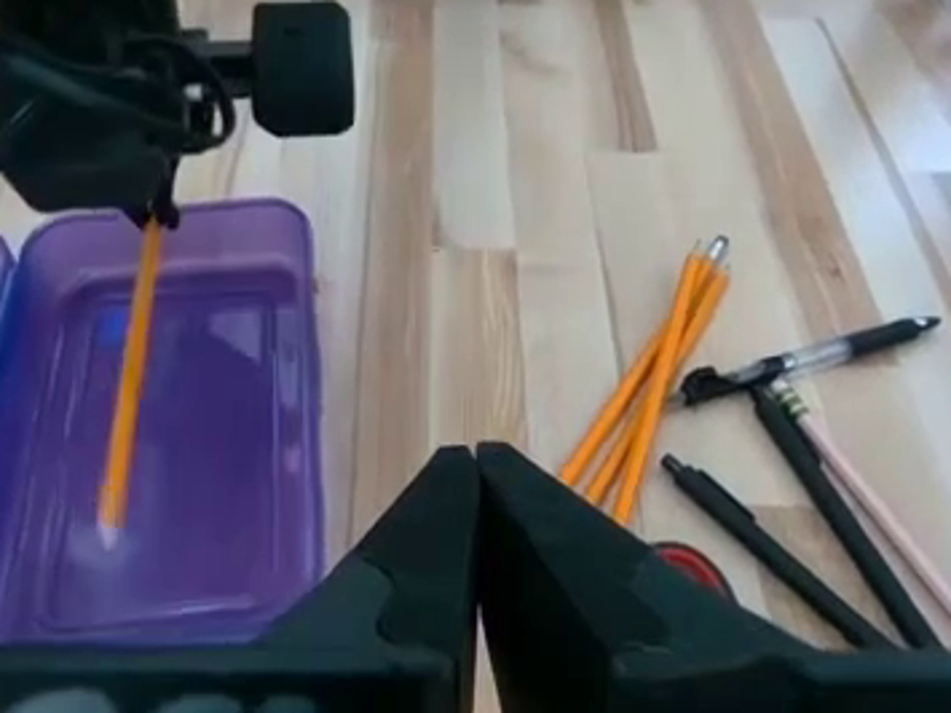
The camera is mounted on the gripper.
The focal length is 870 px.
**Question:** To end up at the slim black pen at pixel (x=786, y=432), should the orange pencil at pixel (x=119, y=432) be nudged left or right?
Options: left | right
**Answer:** right

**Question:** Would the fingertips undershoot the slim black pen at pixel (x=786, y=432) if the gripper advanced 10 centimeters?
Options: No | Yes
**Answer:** Yes

